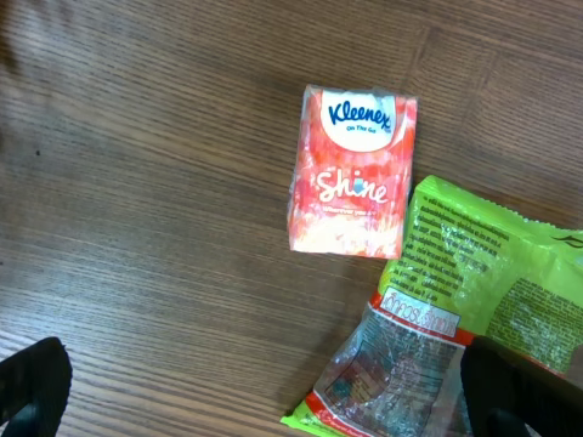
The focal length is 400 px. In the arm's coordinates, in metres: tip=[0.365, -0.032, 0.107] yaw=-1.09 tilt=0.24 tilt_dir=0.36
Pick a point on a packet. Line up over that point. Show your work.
Packet: at (357, 129)
Where the gripper would land: (259, 233)
Error right in the picture ≈ 0.042 m
Error up in the picture ≈ 0.055 m
Picture right, in the arm's axes = (cos(yaw), sin(yaw)) = (cos(-1.09), sin(-1.09)) = (0.462, -0.887)
Picture up, in the arm's axes = (-sin(yaw), cos(yaw)) = (0.887, 0.462)
Move = error right × picture right + error up × picture up = 0.042 × (0.462, -0.887) + 0.055 × (0.887, 0.462) = (0.068, -0.012) m
Target = tip + move = (0.365, -0.032) + (0.068, -0.012) = (0.433, -0.044) m
Length of the move = √(0.068² + (-0.012)²) = 0.069 m
Already lined up (within 0.02 m)? 0.069 ≥ 0.02, so no
